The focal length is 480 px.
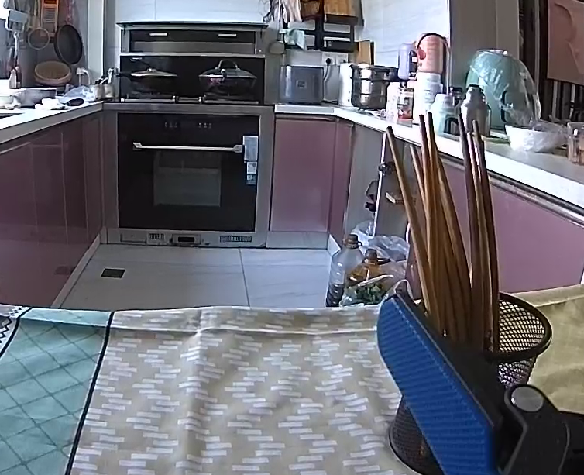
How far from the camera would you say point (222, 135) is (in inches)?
95.25

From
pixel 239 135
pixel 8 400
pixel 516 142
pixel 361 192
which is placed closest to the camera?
pixel 8 400

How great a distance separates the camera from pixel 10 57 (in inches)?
79.68

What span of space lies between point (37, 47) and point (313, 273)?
204.1 centimetres

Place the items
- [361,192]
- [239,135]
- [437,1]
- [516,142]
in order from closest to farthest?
[516,142]
[437,1]
[361,192]
[239,135]

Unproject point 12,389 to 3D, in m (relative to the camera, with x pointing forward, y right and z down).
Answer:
(0.294, -0.196, 0.120)

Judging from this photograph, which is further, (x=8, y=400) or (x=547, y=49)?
(x=547, y=49)

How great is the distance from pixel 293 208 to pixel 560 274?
6.191ft

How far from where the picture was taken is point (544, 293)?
52.1 centimetres

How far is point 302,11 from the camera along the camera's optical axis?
107.50 inches

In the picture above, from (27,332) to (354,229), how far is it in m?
1.976

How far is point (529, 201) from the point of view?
94.3 cm

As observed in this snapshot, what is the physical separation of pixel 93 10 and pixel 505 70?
7.704 ft

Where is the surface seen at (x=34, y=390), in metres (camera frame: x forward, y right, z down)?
(0.299, -0.179, 0.119)

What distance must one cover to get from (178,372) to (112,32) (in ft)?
9.205

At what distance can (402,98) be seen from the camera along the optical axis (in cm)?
199.6

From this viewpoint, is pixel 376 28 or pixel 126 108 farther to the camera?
pixel 376 28

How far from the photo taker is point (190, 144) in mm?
2410

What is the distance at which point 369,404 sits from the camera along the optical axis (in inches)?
13.51

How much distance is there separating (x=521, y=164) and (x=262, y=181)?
1725mm

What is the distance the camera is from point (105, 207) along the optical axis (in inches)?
95.80

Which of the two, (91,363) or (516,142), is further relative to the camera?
(516,142)

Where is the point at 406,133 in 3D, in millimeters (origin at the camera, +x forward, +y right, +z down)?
(1592, 403, -342)
